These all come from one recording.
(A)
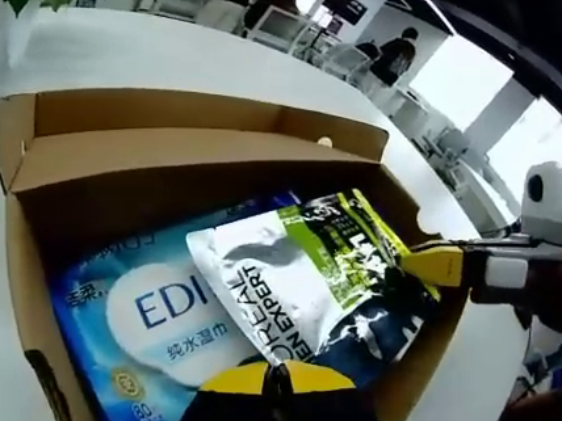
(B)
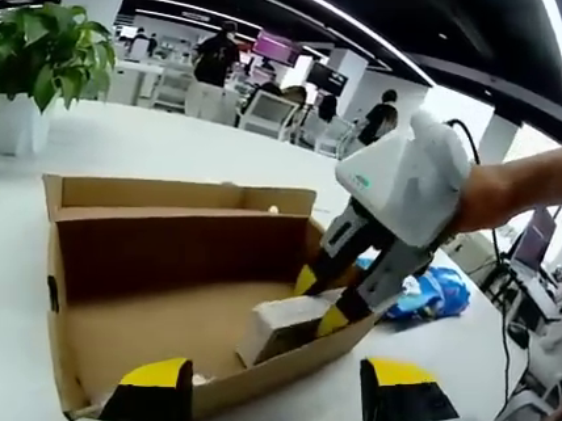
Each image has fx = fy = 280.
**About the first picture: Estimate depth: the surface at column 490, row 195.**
Approx. 178.6 centimeters.

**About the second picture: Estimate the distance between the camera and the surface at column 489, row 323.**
Approx. 49.0 centimeters.

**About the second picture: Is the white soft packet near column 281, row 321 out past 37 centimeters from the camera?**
No.

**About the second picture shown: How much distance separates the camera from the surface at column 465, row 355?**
Approx. 35.0 centimeters.

